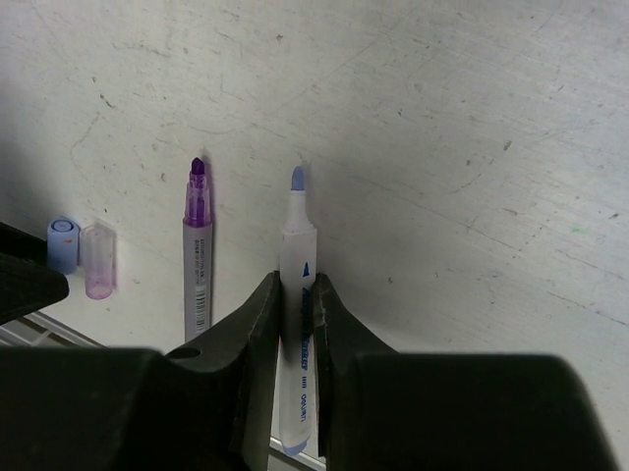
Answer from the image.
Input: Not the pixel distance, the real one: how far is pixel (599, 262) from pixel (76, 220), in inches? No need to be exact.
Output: The distance is about 8 inches.
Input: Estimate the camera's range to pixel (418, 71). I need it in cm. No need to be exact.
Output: The camera is 10 centimetres from pixel (418, 71).
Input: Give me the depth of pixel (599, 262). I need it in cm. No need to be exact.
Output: Around 11 centimetres.
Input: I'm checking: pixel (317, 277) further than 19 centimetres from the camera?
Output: No.
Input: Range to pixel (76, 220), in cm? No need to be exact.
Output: Depth: 18 centimetres.
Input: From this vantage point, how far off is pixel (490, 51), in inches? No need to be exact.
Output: About 4 inches from the camera.
